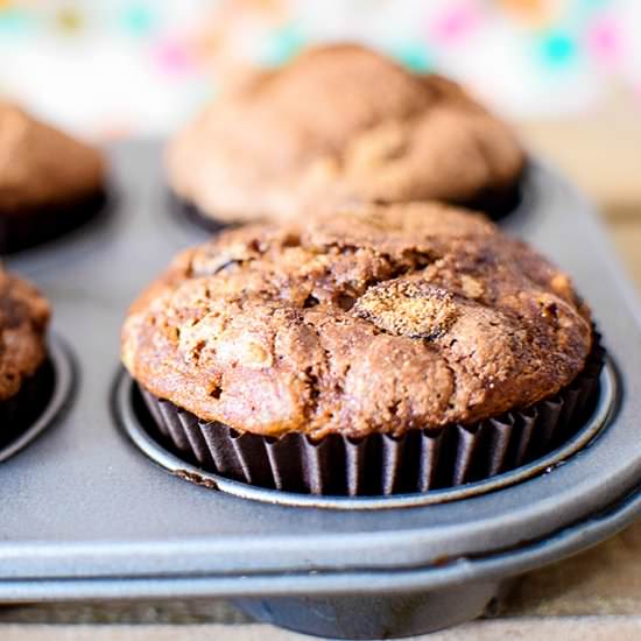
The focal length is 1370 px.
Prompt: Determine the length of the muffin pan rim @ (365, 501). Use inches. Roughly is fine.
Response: Around 3 in long.

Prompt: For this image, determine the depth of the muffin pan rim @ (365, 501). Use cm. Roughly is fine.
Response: I'd estimate 19 cm.

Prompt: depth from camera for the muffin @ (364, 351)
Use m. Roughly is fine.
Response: Its depth is about 0.20 m.

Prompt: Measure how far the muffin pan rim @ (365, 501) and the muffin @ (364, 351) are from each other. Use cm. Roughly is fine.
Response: Close to 2 cm.

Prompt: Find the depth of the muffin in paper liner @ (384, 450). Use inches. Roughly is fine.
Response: It's about 8 in away.

